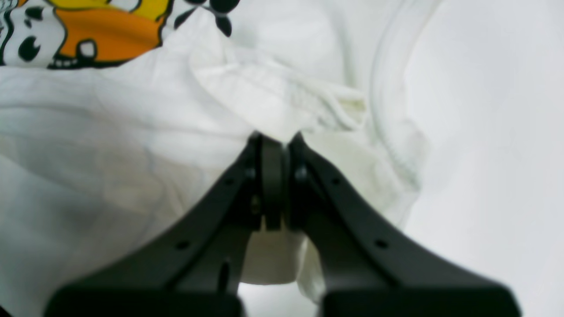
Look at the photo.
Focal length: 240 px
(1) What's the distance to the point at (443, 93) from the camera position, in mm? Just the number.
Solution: 219
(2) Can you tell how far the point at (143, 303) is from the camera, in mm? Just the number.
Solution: 38
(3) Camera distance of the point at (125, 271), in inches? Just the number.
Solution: 2.0
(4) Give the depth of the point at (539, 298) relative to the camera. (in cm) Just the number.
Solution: 19.8
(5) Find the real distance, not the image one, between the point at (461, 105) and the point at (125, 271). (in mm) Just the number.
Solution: 269
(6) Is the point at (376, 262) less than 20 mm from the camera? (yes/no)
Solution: No.
